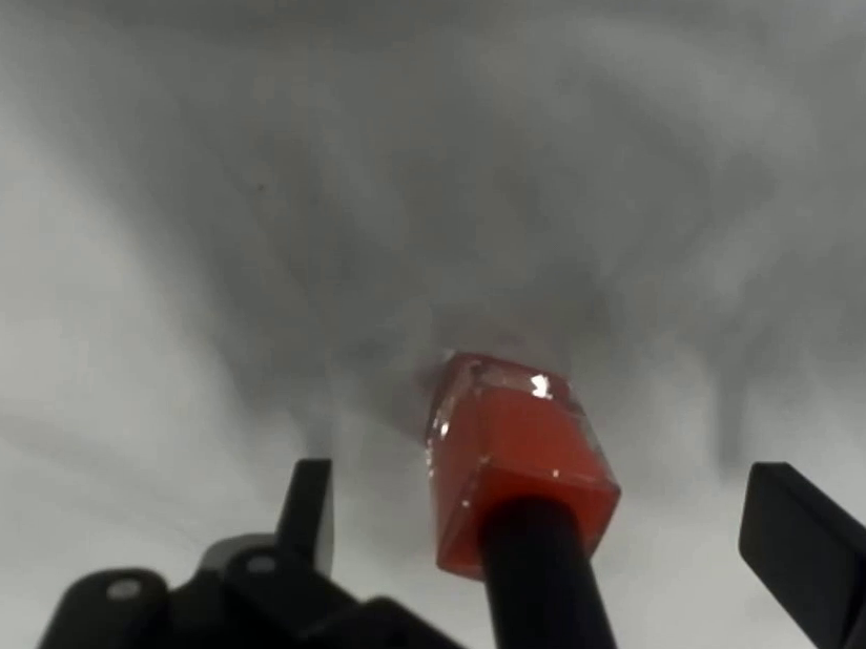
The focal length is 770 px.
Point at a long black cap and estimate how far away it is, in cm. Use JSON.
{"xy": [544, 586], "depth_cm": 11.4}
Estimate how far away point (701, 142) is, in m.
0.148
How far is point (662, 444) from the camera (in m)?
0.179
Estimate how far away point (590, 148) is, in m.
0.149
